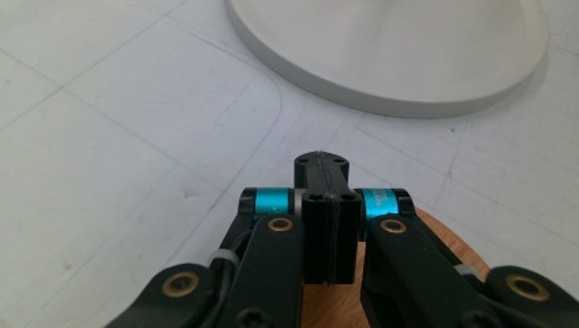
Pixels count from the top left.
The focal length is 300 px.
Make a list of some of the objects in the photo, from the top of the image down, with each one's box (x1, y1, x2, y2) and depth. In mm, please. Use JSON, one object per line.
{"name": "white round base", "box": [225, 0, 548, 118], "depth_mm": 159}
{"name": "round wooden board", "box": [302, 209, 489, 328], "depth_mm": 102}

